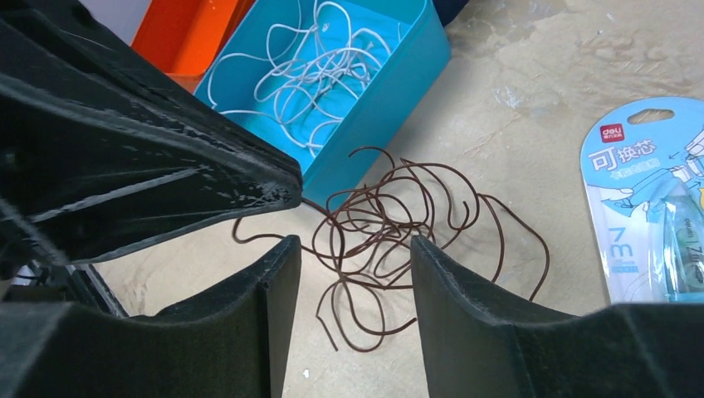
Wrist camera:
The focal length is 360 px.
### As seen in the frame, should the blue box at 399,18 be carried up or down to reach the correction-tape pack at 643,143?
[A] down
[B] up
A

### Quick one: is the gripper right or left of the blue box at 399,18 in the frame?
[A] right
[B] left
B

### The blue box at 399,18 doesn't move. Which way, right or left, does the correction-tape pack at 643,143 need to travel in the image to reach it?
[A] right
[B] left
B

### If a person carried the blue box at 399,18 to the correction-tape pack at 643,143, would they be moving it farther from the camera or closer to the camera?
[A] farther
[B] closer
B

